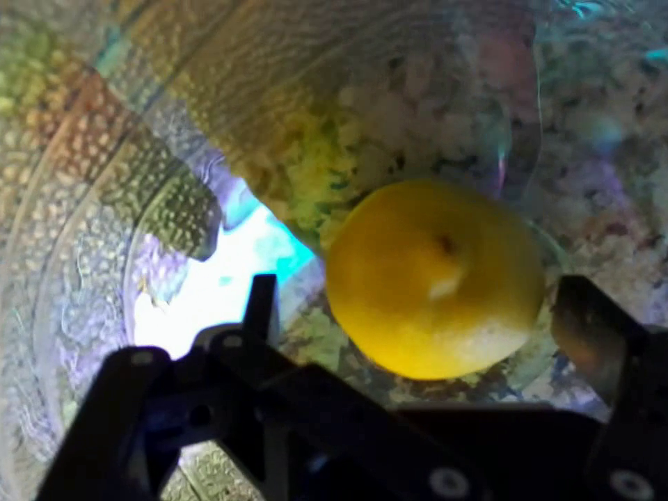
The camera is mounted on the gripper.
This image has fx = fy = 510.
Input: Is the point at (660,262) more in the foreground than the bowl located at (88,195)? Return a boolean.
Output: false
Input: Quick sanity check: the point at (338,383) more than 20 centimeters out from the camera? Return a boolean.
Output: false
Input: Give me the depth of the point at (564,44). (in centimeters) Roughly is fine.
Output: Roughly 17 centimeters from the viewpoint.
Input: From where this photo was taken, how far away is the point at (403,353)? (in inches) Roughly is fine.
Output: I'd estimate 6 inches.
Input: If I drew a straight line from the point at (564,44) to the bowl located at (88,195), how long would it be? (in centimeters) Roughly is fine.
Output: Around 15 centimeters.
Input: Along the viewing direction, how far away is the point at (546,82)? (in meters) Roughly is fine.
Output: That's 0.17 meters.
